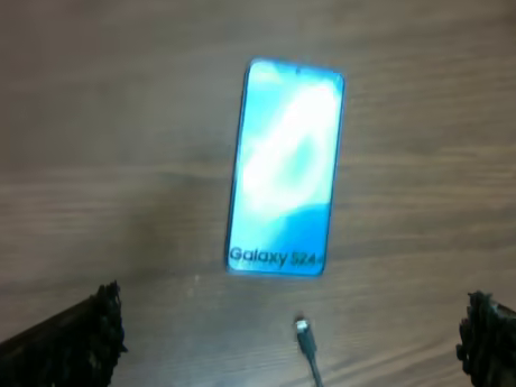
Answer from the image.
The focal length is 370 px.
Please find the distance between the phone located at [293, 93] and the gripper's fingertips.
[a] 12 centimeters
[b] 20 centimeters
b
